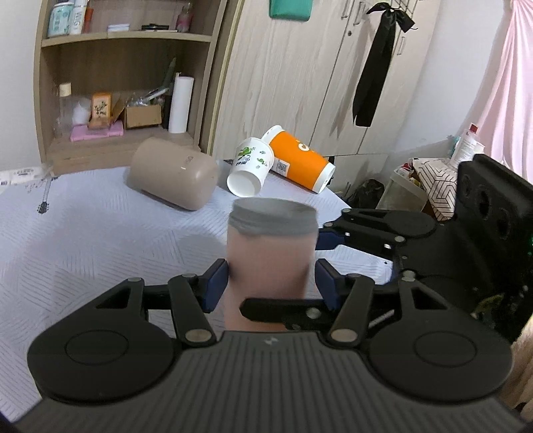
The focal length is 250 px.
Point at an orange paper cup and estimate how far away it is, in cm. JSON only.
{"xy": [296, 163], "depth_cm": 42.8}
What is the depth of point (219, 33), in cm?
54.4
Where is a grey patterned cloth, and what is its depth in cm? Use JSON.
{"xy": [100, 233], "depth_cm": 24.1}
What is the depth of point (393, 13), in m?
0.560
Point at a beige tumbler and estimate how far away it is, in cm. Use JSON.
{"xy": [272, 235], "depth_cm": 13.6}
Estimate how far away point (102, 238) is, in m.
0.237
